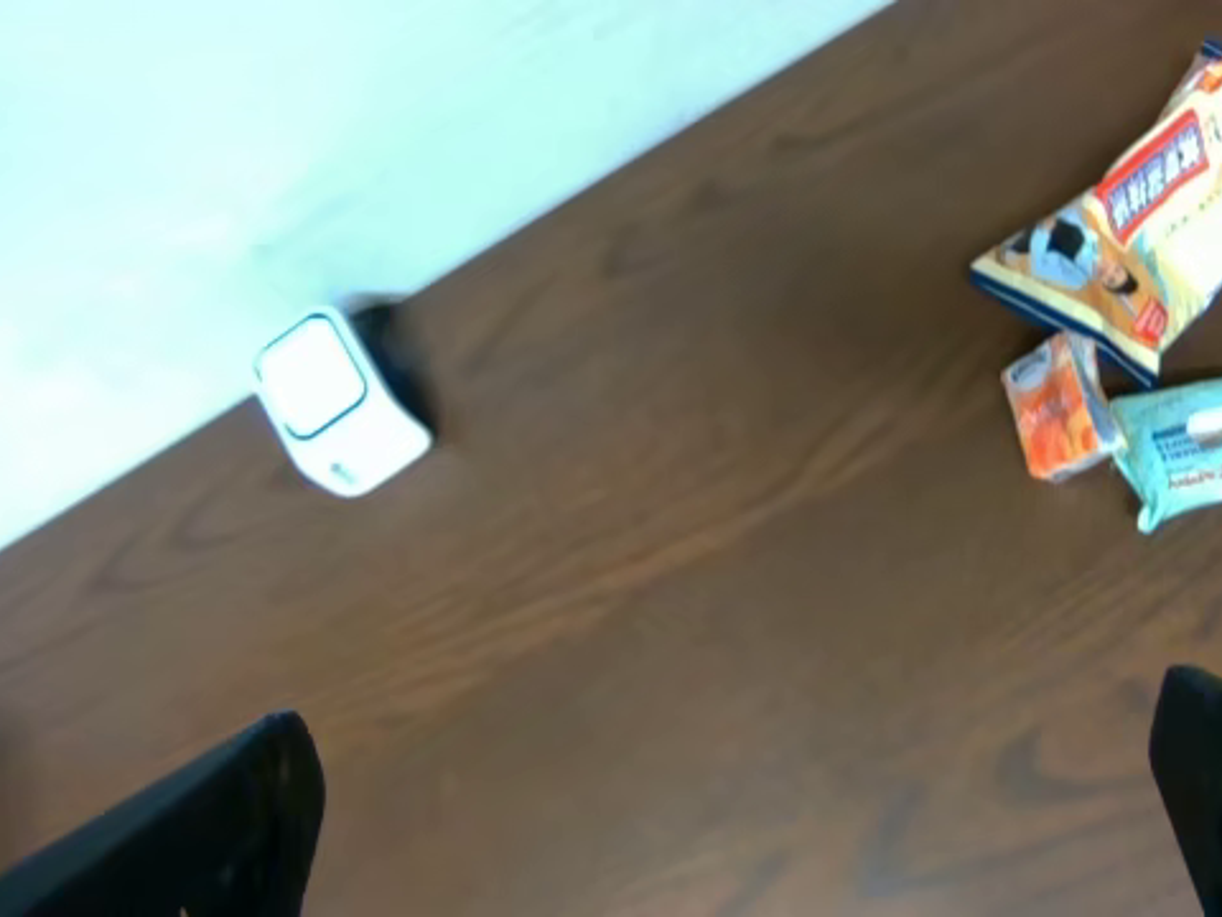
If the left half of the photo were blacked out, could you still see the scanner?
A) yes
B) no
B)
If the orange packet at <1052, 411> and the scanner traded places in a tray, with the scanner moving to where the orange packet at <1052, 411> is, which way in the image would the scanner move, right or left?
A) right
B) left
A)
